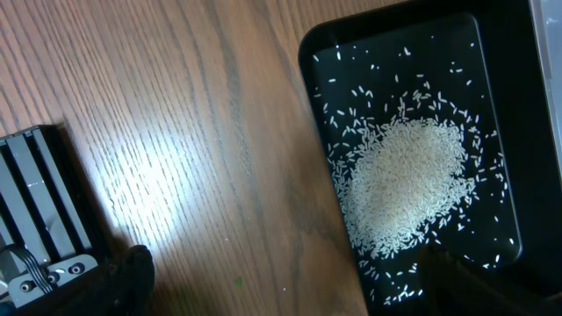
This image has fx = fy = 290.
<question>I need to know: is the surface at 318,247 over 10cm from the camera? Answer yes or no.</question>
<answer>yes</answer>
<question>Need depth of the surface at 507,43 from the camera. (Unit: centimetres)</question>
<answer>~23.6cm</answer>
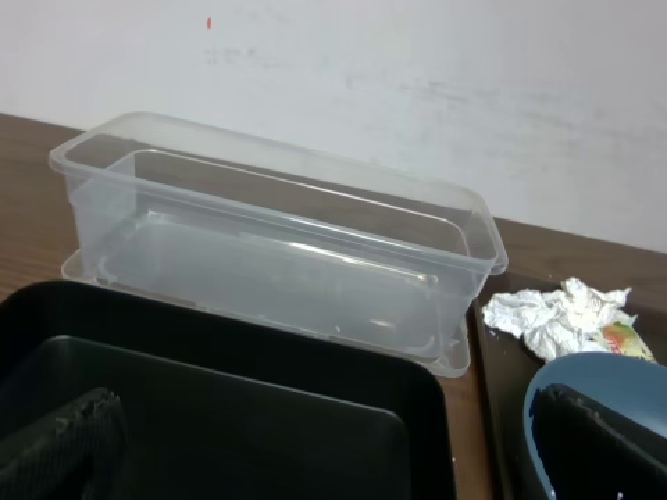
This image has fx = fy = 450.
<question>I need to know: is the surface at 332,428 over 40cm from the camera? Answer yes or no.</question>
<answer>no</answer>
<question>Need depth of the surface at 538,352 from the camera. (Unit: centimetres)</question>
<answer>~37.1cm</answer>
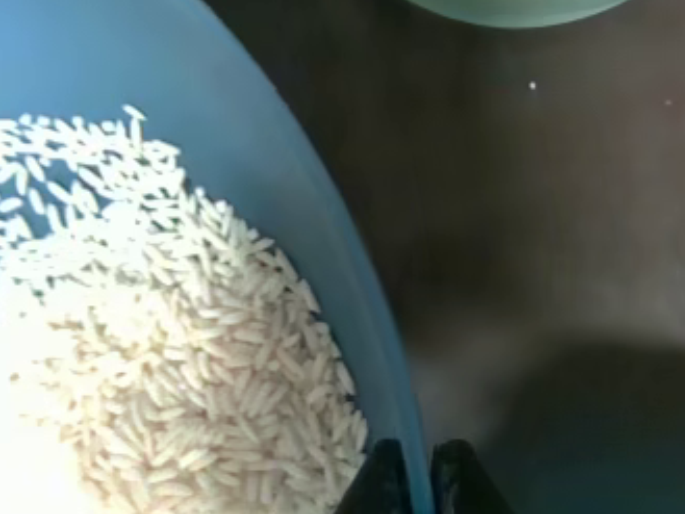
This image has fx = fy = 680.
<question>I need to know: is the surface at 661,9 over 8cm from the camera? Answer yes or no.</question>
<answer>yes</answer>
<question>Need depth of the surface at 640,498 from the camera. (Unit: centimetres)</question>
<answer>~14.8cm</answer>
